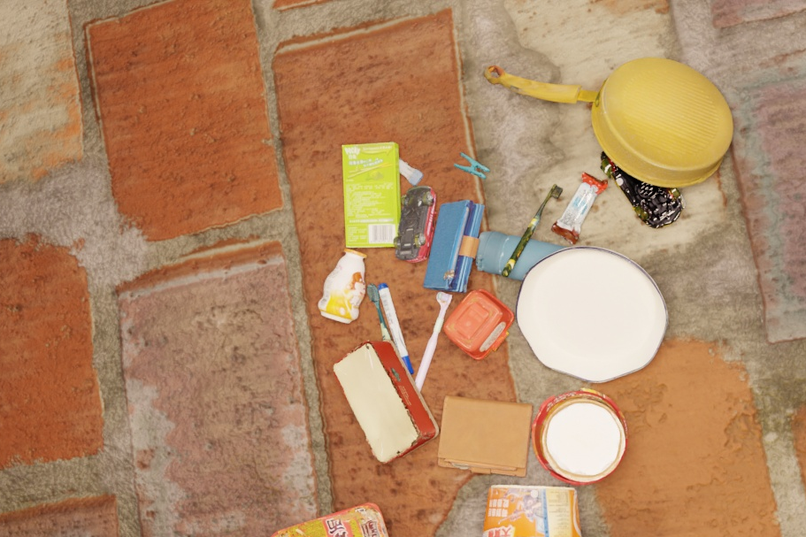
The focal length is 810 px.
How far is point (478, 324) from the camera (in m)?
1.132
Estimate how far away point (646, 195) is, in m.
1.139
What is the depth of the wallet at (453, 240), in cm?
118.7
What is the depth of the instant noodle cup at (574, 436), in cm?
110.8
